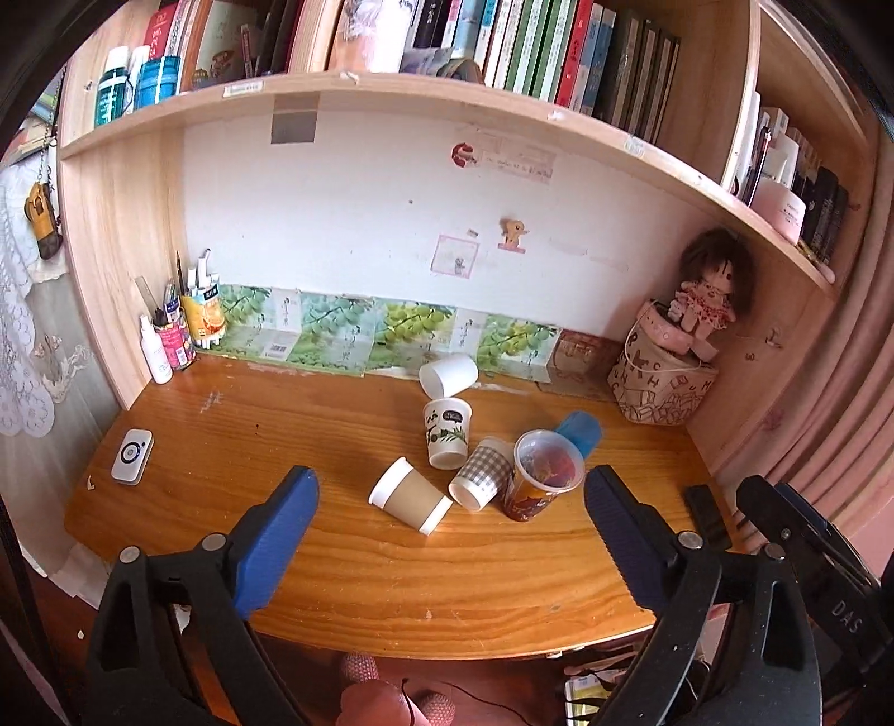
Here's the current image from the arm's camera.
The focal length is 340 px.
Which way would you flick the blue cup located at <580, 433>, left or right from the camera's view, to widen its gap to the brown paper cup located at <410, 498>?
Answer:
right
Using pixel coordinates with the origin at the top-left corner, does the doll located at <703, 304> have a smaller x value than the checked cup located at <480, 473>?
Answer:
no
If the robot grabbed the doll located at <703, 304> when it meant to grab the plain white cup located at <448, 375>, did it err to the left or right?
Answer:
right
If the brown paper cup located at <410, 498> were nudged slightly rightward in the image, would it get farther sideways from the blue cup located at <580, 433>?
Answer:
no
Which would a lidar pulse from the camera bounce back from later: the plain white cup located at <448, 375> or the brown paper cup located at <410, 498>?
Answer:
the plain white cup
